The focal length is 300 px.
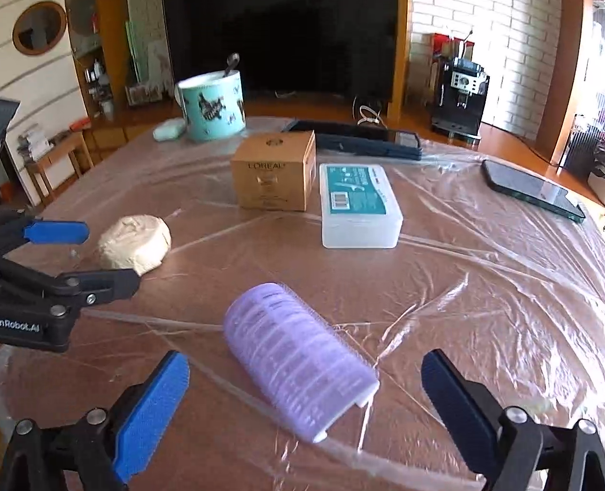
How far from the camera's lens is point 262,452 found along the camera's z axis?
108 millimetres

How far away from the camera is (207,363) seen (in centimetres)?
14.2

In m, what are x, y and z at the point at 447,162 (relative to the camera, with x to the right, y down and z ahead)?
(0.162, -0.097, 0.297)

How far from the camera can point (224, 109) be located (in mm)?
335

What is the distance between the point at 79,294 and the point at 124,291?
1.42 inches

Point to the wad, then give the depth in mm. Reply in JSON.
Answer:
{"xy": [135, 242], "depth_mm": 179}

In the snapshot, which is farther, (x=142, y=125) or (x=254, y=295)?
(x=142, y=125)

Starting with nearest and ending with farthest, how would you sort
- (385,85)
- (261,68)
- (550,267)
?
(550,267) < (385,85) < (261,68)

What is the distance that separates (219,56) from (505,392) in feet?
5.521

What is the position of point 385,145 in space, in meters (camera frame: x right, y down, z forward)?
(0.087, -0.108, 0.292)

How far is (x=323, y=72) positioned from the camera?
1220mm

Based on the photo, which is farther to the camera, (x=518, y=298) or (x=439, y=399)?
(x=518, y=298)

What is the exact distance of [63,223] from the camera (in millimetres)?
177

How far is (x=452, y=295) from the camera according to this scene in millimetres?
169

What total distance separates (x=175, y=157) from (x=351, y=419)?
0.335m

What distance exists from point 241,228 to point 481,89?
1.234 meters

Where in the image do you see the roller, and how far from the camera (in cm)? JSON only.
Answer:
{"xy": [295, 359], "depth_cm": 11.0}

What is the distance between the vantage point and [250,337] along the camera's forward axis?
0.123 m

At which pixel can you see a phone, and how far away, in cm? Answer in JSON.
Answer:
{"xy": [533, 189], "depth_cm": 26.1}

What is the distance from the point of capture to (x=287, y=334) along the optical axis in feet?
0.383
